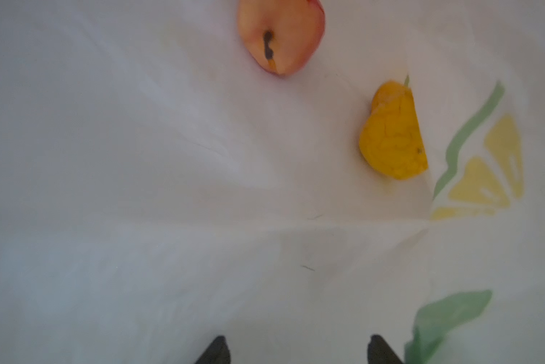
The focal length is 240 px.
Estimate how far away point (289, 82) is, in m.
0.181
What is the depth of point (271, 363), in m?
0.128
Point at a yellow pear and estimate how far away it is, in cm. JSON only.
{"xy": [392, 131], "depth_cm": 18.1}
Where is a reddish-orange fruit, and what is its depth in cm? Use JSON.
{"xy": [280, 35], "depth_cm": 15.4}
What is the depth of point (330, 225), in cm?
17.0
